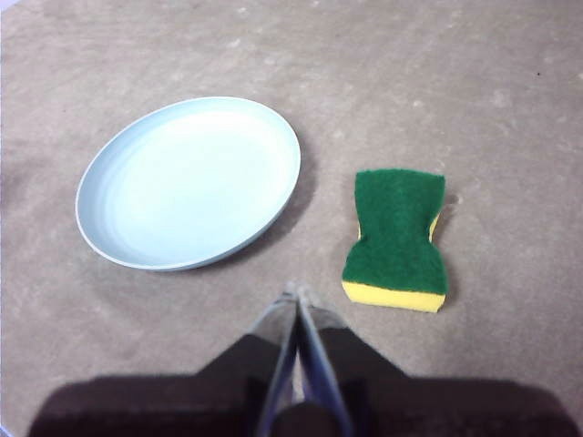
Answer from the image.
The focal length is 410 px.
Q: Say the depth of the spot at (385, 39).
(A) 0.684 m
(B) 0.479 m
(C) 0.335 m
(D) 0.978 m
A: (B)
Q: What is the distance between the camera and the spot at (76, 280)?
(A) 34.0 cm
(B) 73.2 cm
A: (A)
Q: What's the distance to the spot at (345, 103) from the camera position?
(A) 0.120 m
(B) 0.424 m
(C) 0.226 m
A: (B)
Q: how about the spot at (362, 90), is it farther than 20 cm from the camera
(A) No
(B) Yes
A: (B)
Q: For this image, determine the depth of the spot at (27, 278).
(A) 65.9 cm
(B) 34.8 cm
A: (B)
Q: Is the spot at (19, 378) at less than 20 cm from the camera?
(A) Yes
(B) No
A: (B)
